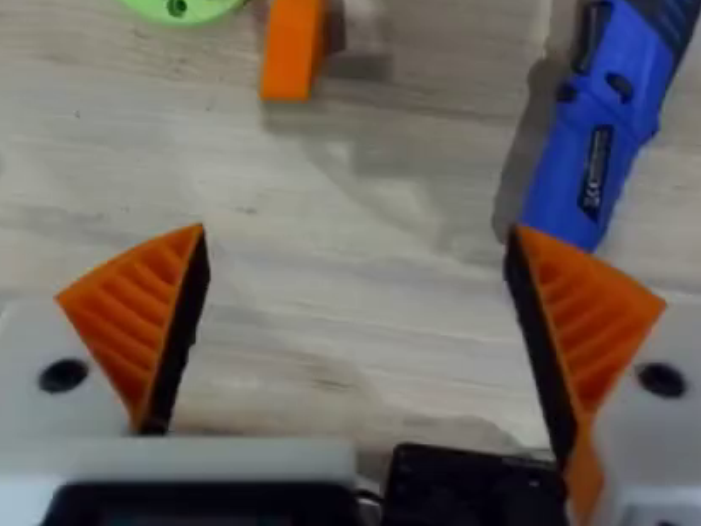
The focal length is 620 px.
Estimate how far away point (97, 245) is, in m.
0.396
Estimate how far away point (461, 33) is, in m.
0.329
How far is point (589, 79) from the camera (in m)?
0.302
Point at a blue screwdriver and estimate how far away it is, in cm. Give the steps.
Pixel: (630, 67)
Edge pixels: (577, 53), (668, 87)
Span in pixels = sqrt((668 - 577)**2 + (87 - 53)**2) = 97 px
Actual span ~ 4.6 cm
Depth = focal length * actual span / span in pixels = 620 * 4.6 / 97 = 29.4 cm
